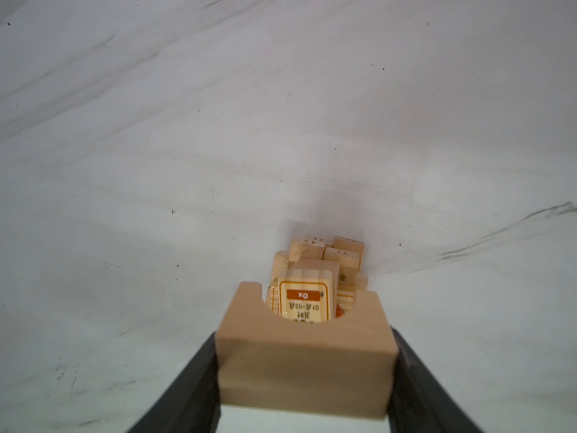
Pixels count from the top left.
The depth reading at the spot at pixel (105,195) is 0.276 meters.
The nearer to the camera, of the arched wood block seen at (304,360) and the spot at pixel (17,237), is the arched wood block seen at (304,360).
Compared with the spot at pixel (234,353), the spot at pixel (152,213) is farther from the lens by 0.179 meters.
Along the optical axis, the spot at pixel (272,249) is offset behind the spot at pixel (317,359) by 0.149 meters.
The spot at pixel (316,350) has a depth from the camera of 0.079 meters.
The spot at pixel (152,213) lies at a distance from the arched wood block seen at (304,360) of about 0.238 meters.
